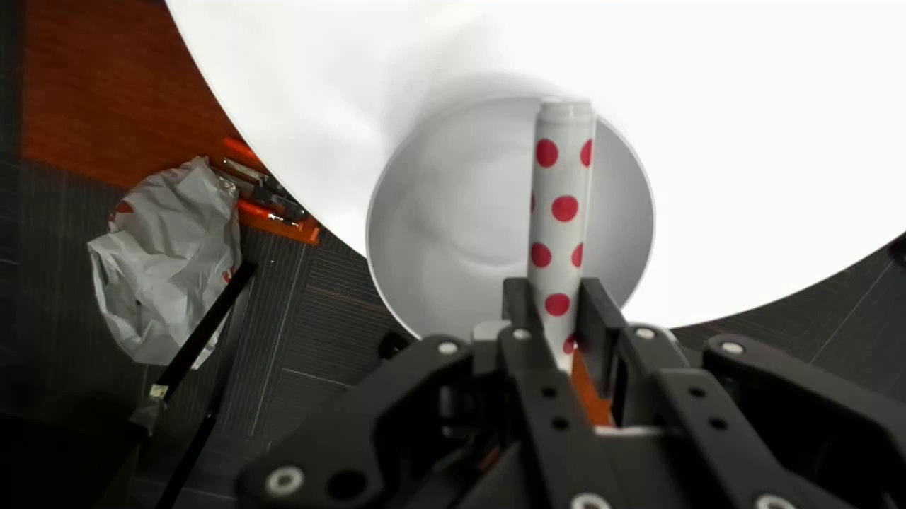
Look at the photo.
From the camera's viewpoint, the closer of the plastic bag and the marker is the marker.
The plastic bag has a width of 9.3 inches.
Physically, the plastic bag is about 13.8 inches in length.
